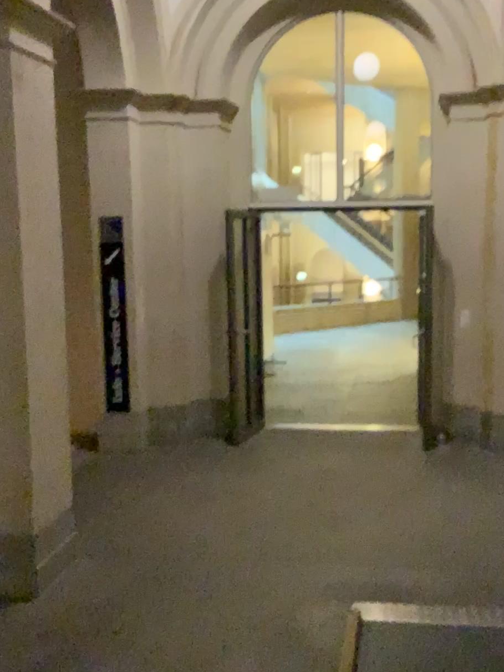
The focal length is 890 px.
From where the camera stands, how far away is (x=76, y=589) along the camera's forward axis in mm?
4853

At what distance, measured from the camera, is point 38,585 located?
16.0ft

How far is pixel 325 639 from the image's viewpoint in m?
4.24

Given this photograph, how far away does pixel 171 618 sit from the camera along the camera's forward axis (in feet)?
14.8

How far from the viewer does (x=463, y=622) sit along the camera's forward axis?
433 cm

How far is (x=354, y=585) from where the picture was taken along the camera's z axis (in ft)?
16.0

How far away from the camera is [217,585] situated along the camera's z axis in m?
4.91
